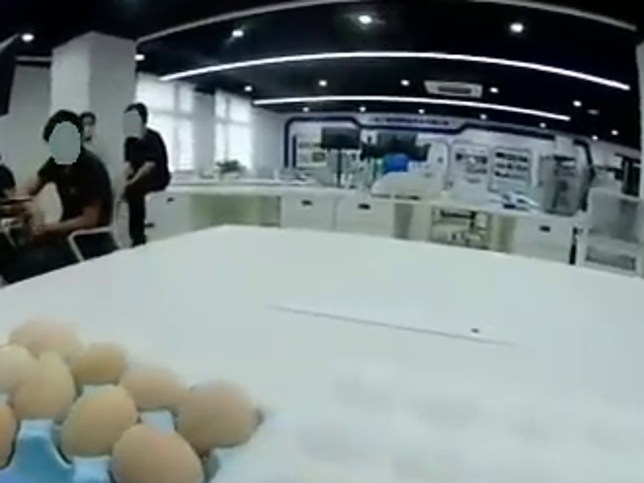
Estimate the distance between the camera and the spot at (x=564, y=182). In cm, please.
286 centimeters.
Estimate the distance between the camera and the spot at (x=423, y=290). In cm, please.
59 centimeters.
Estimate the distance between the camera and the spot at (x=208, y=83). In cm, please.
569 centimeters.
